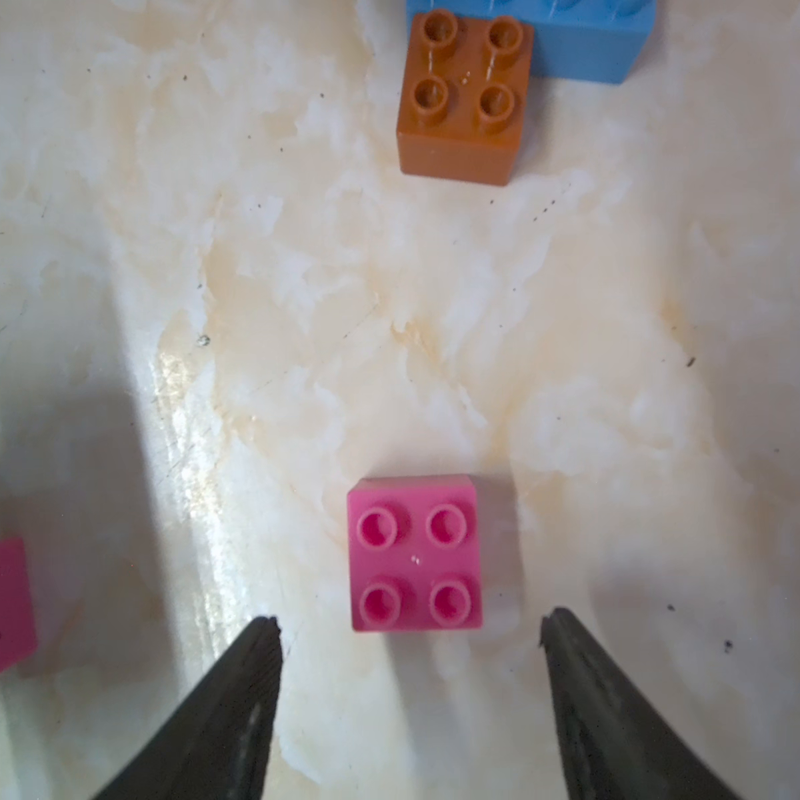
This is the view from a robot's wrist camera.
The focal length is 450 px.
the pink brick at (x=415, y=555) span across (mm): 32
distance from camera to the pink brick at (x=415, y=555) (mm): 109
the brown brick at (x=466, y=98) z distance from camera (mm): 116
